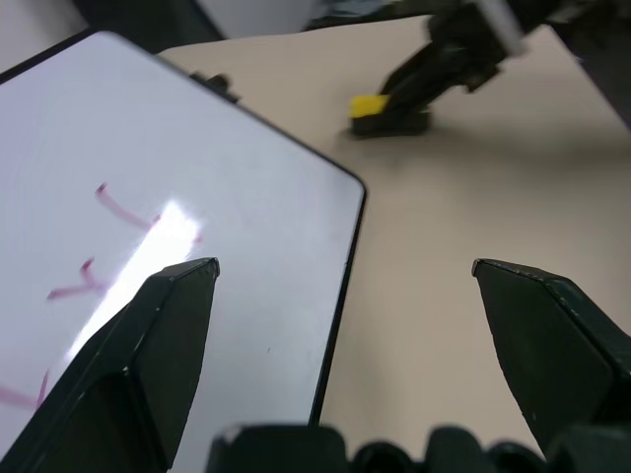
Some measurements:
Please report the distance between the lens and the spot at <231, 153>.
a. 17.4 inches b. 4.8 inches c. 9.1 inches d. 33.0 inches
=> c.
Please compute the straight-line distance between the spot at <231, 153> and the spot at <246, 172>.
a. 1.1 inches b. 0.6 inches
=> b.
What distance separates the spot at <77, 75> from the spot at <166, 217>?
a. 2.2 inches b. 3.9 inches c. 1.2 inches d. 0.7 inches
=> b.
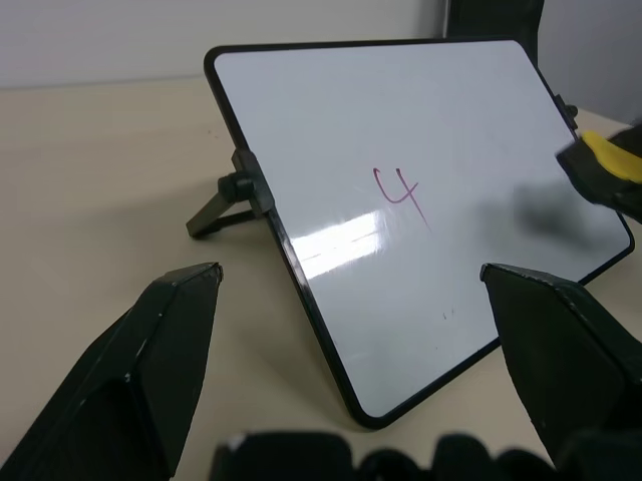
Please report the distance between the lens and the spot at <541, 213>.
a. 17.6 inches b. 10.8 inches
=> b.
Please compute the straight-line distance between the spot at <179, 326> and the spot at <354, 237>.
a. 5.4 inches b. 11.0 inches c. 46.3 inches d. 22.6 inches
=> a.
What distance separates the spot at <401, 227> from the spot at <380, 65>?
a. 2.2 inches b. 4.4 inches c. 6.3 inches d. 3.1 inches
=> b.
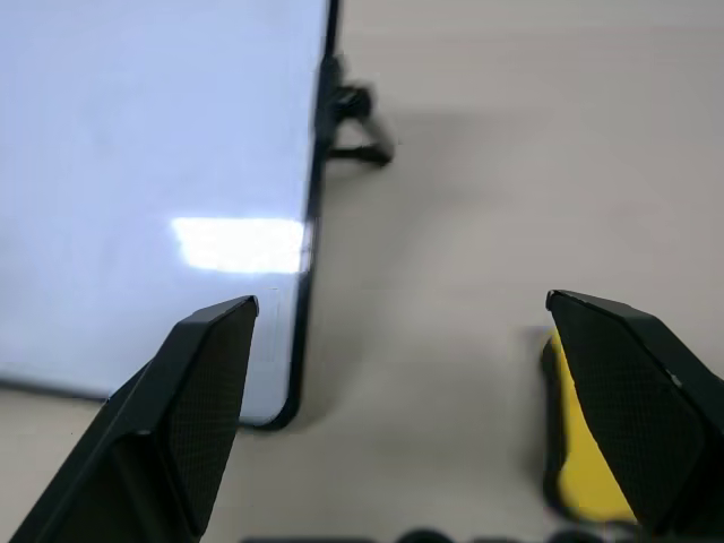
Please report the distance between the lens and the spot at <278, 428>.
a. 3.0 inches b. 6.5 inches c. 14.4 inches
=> b.
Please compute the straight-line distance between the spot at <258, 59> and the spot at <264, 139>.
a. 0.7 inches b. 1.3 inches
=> b.
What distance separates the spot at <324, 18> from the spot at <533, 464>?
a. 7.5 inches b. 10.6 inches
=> a.
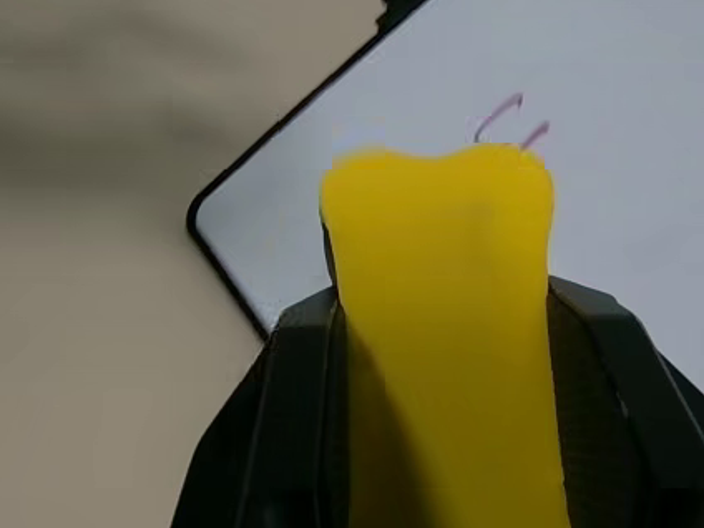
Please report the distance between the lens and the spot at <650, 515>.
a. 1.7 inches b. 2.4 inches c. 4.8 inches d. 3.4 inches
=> b.
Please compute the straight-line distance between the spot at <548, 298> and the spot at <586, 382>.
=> 0.7 inches
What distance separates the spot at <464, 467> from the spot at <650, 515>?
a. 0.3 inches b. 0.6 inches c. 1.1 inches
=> c.
